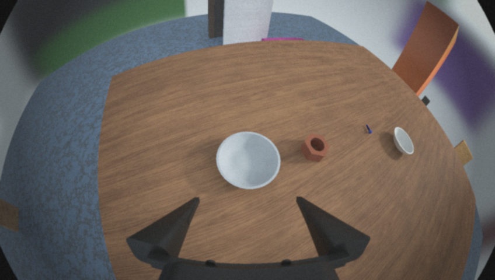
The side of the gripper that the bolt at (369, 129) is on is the right.
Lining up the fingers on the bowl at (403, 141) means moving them 15.6 in to the right and 0.4 in up.
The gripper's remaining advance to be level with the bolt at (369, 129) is 7.0 in.
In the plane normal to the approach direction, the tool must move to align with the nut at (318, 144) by 4.6 in to the right and 0.5 in up.
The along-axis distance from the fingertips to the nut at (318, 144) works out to 5.2 in.
